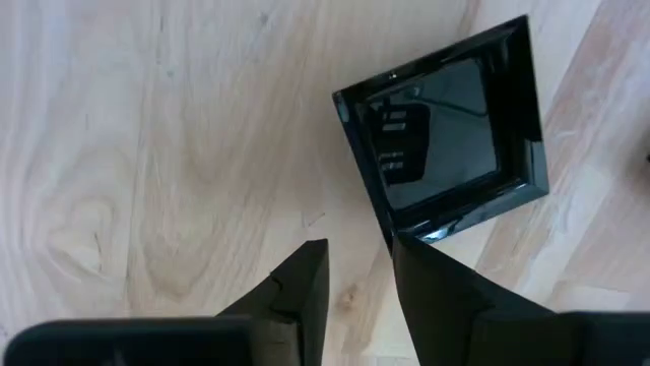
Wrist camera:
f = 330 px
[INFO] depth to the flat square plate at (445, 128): 0.110 meters
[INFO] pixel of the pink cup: No pink cup visible
